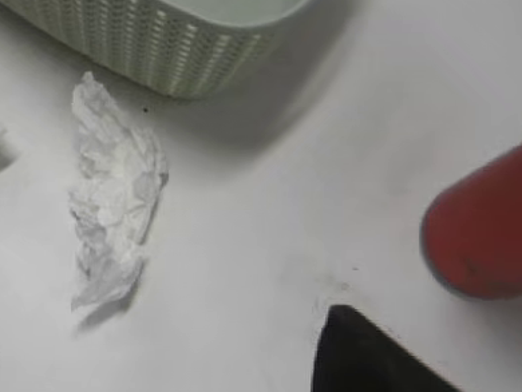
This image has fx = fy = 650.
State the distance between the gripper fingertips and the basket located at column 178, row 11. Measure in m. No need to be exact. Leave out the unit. 0.13
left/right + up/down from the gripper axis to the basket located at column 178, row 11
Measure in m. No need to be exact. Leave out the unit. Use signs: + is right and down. 0.01, -0.05
